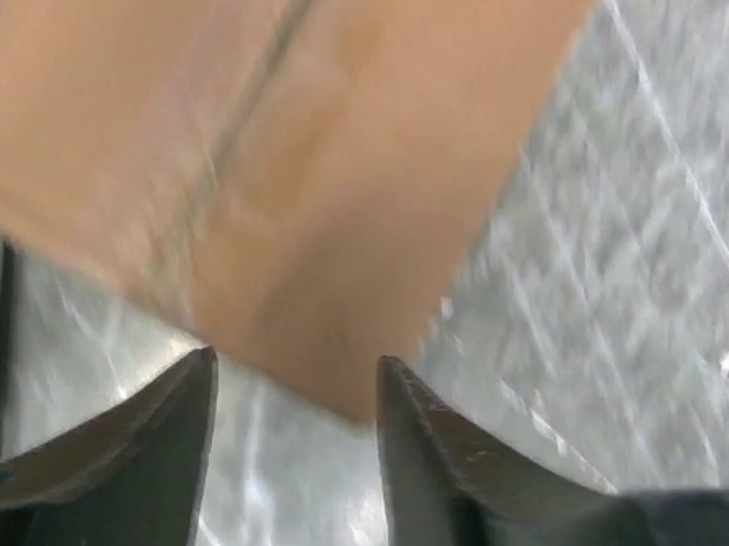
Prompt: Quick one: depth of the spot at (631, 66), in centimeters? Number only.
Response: 32.6

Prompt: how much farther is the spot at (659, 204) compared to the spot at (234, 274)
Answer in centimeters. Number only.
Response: 13.7

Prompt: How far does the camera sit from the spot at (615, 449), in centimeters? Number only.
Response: 31.0

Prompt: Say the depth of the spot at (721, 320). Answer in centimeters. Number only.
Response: 32.3

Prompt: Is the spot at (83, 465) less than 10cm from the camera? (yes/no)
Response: Yes

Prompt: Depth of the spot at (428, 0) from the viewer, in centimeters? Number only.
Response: 20.2

